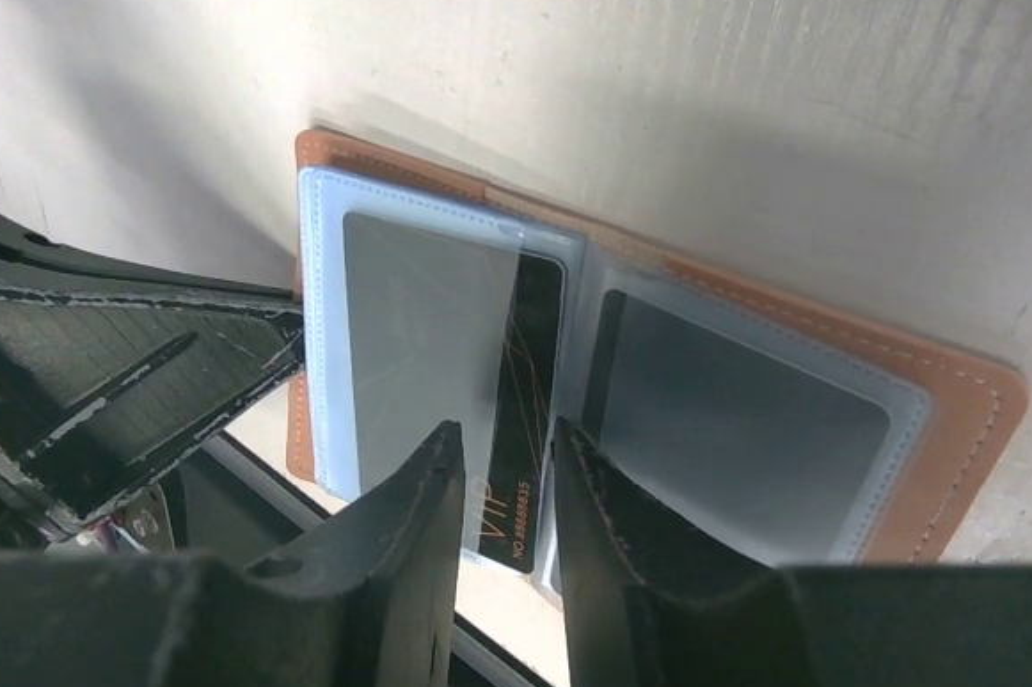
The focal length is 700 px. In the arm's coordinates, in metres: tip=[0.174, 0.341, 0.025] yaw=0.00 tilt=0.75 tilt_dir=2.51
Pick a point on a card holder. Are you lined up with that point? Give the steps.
Card holder: at (942, 409)
Going straight down, the gripper lands at: (532, 411)
Gap right in the image ≈ 0.074 m
Gap up in the image ≈ 0.022 m
Image right, in the arm's axes = (cos(yaw), sin(yaw)) = (cos(0.00), sin(0.00)) = (1.000, 0.000)
Image up, in the arm's axes = (-sin(yaw), cos(yaw)) = (0.000, 1.000)
Move = gap right × image right + gap up × image up = 0.074 × (1.000, 0.000) + 0.022 × (0.000, 1.000) = (0.074, 0.022) m
Goal = tip + move = (0.174, 0.341) + (0.074, 0.022) = (0.248, 0.363) m
Distance to move = √(0.074² + 0.022²) = 0.077 m
Lined up (within 0.02 m)? 0.077 ≥ 0.02, so no
